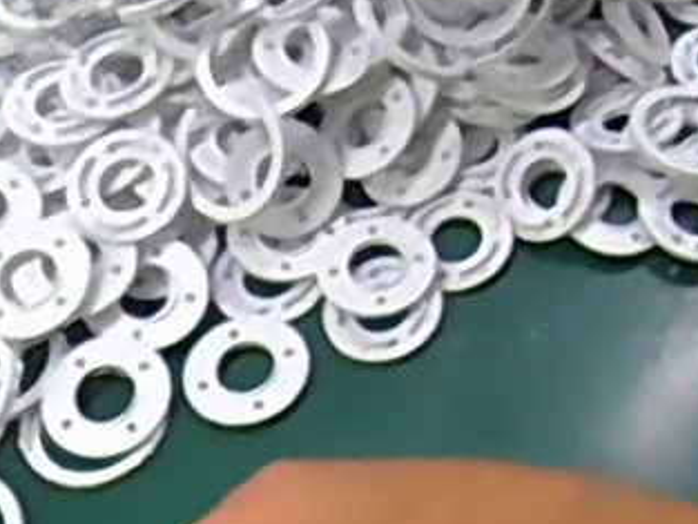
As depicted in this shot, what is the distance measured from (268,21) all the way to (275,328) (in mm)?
118

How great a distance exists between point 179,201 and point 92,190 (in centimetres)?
3.3

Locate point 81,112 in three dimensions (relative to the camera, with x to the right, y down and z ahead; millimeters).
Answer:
(-100, -58, 528)

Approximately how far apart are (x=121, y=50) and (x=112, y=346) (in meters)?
0.120

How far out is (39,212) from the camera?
526mm

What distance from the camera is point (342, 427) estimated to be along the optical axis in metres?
0.481

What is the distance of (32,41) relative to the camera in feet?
1.908

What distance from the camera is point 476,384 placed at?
48.4 cm

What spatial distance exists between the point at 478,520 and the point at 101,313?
0.721 feet

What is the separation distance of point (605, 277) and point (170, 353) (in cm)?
16.6

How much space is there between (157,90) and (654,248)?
203 millimetres

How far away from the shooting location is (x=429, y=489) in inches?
13.69

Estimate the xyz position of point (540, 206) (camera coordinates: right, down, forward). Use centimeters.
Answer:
(7.7, -2.2, 51.5)

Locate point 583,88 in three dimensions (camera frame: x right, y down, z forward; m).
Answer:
(0.095, -0.071, 0.518)

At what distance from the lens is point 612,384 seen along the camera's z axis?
0.474m

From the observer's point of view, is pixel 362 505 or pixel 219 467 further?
pixel 219 467

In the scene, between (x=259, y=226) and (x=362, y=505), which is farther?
(x=259, y=226)

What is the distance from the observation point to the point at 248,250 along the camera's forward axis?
0.520 m

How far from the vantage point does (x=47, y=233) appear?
0.509 meters

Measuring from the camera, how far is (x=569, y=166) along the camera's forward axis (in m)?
0.503
